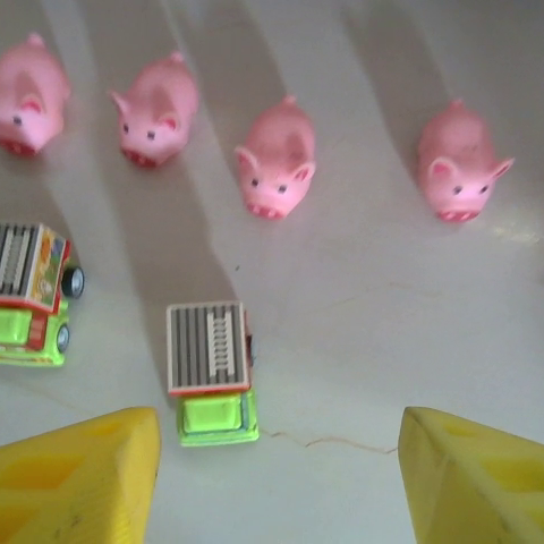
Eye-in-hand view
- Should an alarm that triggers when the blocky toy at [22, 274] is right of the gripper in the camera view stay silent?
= yes
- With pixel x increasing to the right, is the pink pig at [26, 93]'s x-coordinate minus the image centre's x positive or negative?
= negative
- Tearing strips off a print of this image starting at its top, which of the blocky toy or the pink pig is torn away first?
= the pink pig
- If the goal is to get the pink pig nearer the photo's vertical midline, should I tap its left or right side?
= left
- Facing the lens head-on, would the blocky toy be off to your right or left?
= right
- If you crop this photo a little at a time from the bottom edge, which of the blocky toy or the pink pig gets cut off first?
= the blocky toy
